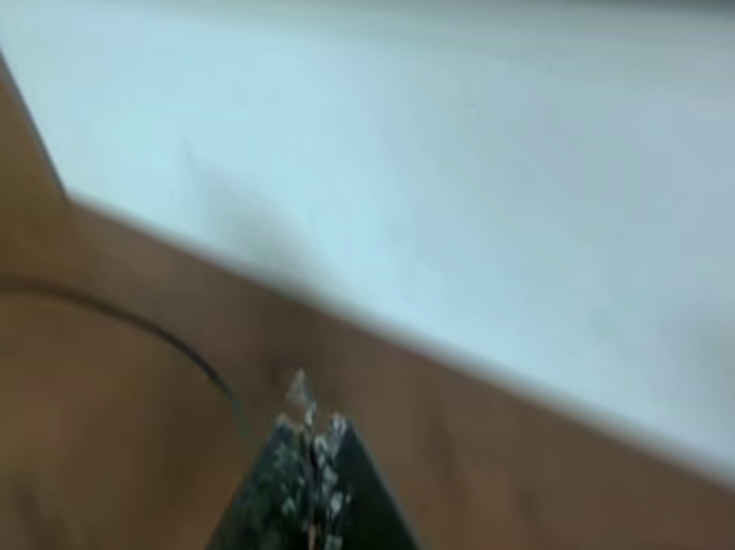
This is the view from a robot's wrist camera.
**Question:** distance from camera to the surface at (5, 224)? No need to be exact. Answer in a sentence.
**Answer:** Relative to the camera, the surface at (5, 224) sits at a depth of 102 cm.

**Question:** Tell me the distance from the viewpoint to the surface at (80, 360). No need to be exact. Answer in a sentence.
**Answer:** Along the camera's viewing axis, the surface at (80, 360) is 82 cm out.

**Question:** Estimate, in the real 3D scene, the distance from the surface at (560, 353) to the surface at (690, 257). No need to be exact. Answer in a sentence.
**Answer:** A straight line from the surface at (560, 353) to the surface at (690, 257) would be 17 cm long.

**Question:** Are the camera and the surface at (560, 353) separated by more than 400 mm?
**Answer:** yep

